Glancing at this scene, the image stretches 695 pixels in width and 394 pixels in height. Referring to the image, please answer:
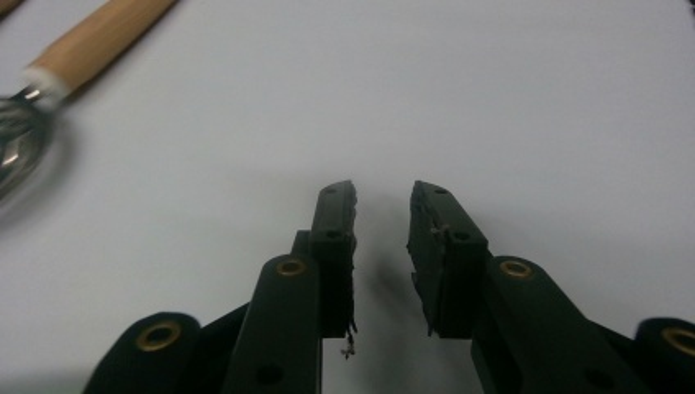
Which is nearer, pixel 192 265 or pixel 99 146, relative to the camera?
pixel 192 265

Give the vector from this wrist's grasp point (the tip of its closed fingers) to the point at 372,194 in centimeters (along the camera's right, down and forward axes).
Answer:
(0.1, -0.7, 2.8)

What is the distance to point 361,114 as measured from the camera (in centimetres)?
16.2

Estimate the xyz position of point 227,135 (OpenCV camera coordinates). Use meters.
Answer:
(-0.054, -0.027, 0.160)

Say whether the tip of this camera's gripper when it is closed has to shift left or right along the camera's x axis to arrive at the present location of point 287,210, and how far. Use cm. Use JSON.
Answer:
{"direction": "left", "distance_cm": 3.2}

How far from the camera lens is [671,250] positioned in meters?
0.123

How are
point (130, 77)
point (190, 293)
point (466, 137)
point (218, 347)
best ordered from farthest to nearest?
point (130, 77)
point (466, 137)
point (190, 293)
point (218, 347)

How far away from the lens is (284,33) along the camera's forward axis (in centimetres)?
19.6

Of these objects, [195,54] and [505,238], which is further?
[195,54]

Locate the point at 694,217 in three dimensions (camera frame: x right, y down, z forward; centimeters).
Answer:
(12.6, 0.8, 12.9)

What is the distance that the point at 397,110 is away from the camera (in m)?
0.162

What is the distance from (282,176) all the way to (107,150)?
8.4 cm

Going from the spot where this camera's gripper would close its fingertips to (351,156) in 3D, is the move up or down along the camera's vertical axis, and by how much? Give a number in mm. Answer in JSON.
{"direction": "up", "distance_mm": 23}

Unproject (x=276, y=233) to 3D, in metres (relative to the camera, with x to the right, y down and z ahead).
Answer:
(-0.026, 0.014, 0.134)

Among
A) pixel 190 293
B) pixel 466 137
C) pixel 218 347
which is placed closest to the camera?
pixel 218 347

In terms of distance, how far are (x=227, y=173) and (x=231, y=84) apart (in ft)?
0.178

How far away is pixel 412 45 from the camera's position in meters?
0.186

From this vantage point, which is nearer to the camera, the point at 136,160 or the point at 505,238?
the point at 505,238

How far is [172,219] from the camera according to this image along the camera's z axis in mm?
139

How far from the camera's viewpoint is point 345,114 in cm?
16.3

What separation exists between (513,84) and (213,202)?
145 mm

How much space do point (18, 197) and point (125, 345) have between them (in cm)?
14.0

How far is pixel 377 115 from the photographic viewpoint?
161 mm

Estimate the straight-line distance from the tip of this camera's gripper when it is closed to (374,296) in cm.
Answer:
2.9

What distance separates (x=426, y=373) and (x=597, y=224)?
0.273 feet

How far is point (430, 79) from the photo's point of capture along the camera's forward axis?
0.172m

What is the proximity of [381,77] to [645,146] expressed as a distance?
11.6cm
